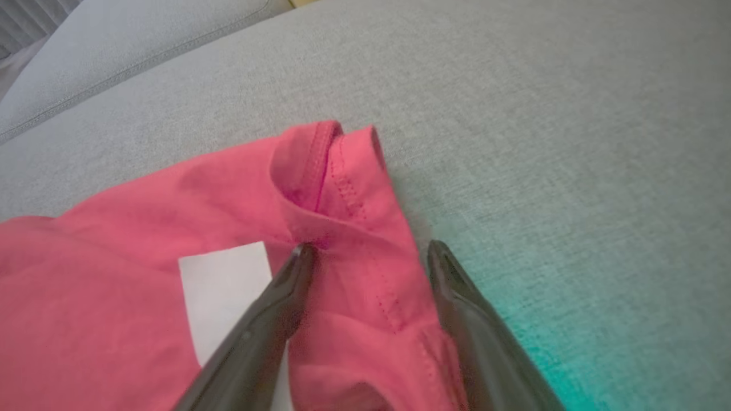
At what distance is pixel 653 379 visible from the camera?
0.08 m

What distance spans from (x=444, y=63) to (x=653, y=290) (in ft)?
0.48

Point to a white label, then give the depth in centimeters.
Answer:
(228, 285), 9.5 centimeters

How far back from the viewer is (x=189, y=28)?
413mm

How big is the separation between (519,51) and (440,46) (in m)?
0.05

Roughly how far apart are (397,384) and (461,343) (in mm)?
22

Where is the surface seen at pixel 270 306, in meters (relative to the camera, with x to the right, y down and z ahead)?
(-0.027, 0.022, 0.079)

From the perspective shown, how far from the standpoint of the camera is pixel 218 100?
182 mm

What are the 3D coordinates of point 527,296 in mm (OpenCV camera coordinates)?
(54, 23, 93)

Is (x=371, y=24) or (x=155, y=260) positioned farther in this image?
(x=371, y=24)

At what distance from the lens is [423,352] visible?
8.0cm

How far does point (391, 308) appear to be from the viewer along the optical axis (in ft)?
0.30

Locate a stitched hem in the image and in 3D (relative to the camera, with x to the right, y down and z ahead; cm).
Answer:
(348,188), at (-0.7, -1.5, 10.4)

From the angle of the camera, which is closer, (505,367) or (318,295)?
(505,367)

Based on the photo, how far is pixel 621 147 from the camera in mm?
114

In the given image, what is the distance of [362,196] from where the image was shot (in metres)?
0.10

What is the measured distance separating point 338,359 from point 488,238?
0.222 feet

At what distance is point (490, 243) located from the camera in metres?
0.10

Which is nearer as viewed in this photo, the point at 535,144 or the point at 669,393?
the point at 669,393
